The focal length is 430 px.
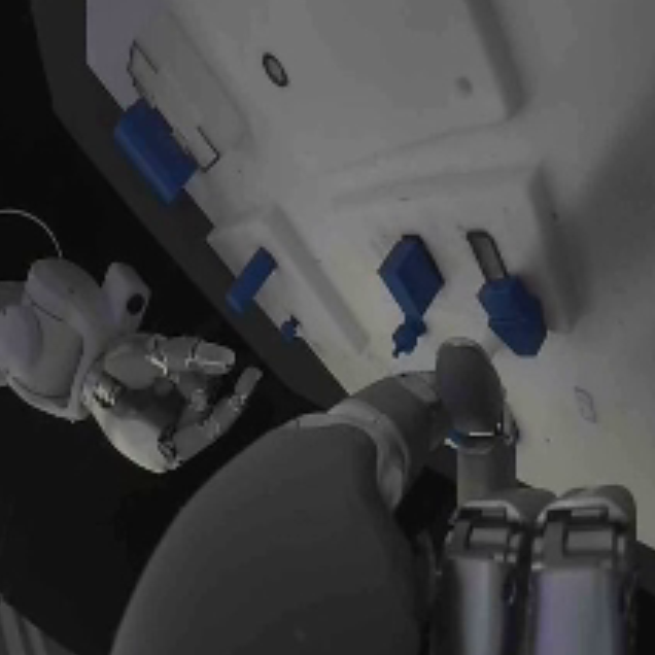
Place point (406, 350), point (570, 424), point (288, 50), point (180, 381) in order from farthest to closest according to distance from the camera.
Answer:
1. point (180, 381)
2. point (406, 350)
3. point (570, 424)
4. point (288, 50)

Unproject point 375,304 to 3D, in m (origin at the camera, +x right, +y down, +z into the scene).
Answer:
(0.028, -0.011, 0.253)

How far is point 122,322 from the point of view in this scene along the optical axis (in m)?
0.379

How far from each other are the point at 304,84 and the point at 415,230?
0.061 m

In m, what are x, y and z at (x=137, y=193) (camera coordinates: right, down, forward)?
(-0.255, -0.150, 0.544)

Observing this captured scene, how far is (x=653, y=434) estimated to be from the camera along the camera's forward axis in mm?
134

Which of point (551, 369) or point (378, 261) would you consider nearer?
point (551, 369)

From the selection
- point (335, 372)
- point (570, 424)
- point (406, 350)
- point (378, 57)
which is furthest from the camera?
point (335, 372)

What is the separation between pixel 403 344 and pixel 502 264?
9.1 cm

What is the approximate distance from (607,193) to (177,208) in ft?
1.420

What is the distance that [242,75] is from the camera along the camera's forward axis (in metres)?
0.173

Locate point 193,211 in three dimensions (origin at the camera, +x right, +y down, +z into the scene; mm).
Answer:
(-135, -95, 419)

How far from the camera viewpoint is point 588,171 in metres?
0.098

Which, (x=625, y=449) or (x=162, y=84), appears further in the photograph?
(x=162, y=84)

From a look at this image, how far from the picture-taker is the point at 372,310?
0.261m

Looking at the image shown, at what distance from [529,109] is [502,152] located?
1.8 centimetres

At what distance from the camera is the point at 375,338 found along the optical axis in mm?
288

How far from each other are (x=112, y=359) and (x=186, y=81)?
0.700ft

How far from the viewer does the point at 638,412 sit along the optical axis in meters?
0.135

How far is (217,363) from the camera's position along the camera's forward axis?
1.081ft

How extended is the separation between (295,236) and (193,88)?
9.4 cm

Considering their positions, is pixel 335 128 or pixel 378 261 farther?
pixel 378 261

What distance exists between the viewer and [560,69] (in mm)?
87
